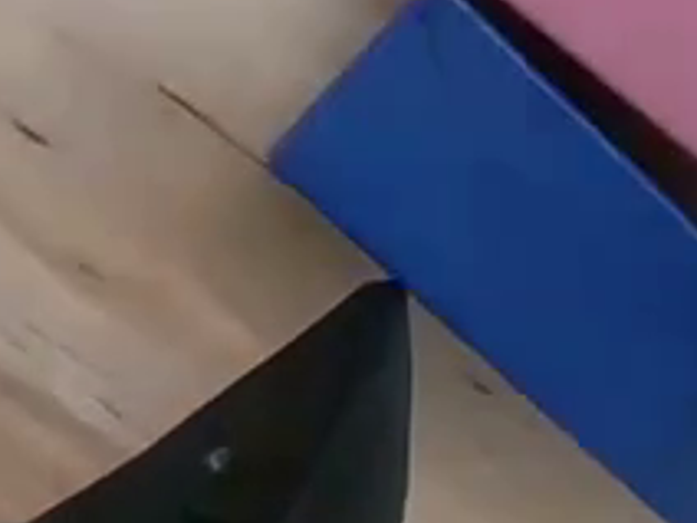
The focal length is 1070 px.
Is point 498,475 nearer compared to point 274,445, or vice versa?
point 274,445

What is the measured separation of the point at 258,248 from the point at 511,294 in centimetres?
3.1

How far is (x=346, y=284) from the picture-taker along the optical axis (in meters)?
0.12

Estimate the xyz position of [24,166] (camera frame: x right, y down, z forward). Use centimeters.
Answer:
(-3.5, -1.1, 12.5)

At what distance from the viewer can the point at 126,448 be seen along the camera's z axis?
0.13m

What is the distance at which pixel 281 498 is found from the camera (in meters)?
0.07

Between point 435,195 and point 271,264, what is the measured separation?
0.03 meters

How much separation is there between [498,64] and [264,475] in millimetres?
48

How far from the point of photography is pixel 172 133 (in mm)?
121

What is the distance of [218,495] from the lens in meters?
0.07

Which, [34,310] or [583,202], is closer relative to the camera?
[583,202]

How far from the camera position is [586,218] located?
0.334ft

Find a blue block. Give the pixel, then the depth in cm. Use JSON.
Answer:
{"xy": [576, 343], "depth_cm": 10.8}

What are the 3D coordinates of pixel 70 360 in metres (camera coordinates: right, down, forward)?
(-0.031, 0.011, 0.131)

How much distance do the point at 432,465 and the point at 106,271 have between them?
0.04 meters

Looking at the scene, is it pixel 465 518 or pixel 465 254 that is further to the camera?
pixel 465 518

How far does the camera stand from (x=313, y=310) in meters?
0.12

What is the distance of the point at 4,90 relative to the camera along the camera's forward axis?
0.402ft
